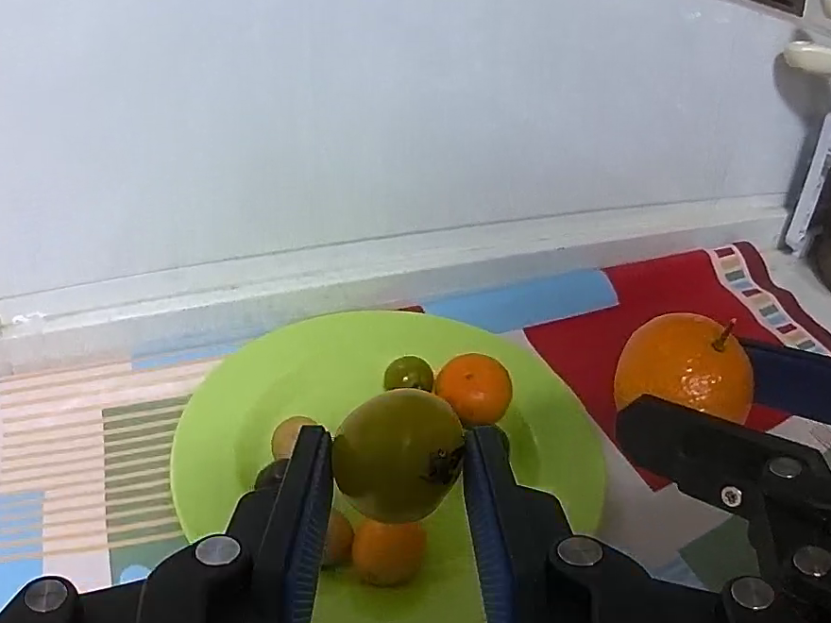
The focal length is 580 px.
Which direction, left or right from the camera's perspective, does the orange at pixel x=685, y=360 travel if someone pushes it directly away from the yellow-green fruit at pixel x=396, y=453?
right
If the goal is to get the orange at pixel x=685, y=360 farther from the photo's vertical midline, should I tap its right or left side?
left
